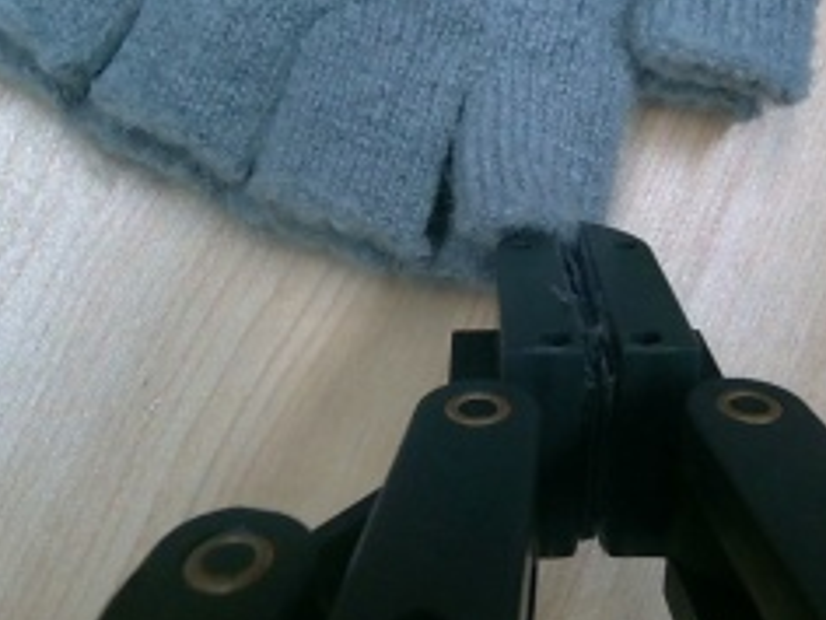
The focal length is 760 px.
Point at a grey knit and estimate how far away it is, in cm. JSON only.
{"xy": [369, 50], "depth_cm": 11.1}
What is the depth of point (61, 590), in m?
0.105
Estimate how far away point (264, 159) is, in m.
0.108
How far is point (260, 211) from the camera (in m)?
0.111
